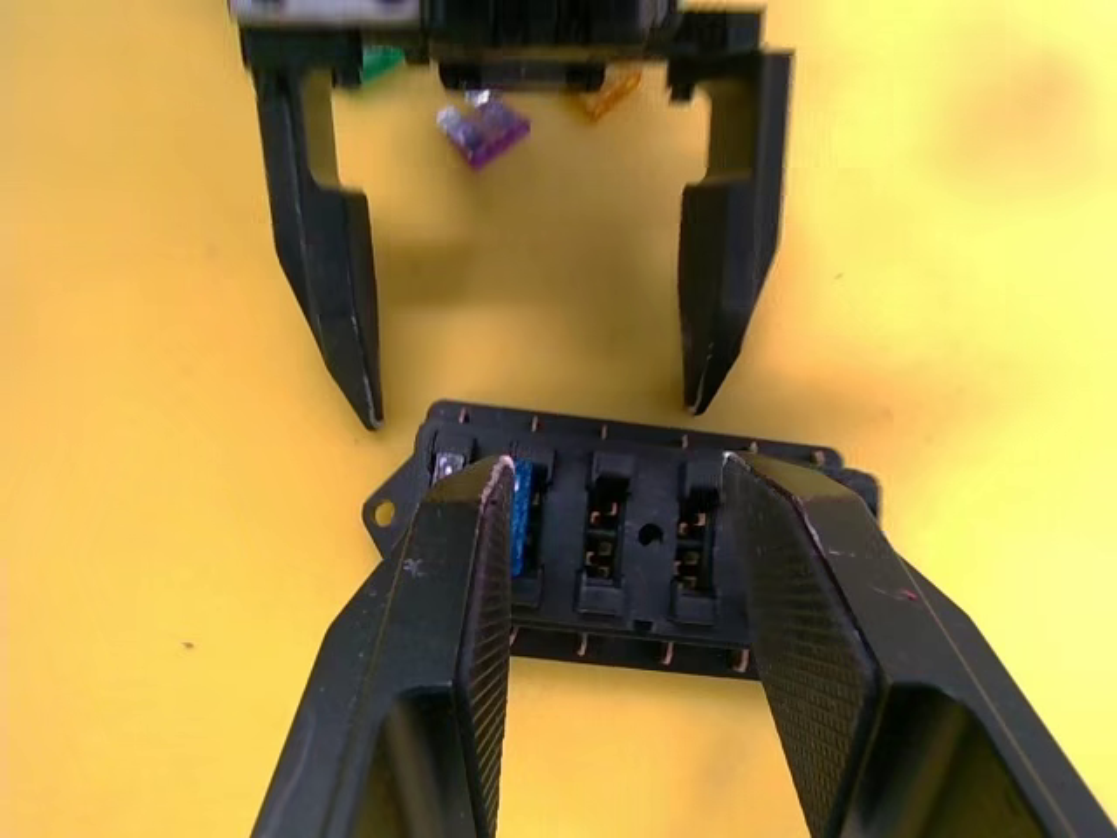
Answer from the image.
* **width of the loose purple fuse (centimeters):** 1.8
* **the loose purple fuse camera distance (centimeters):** 17.3
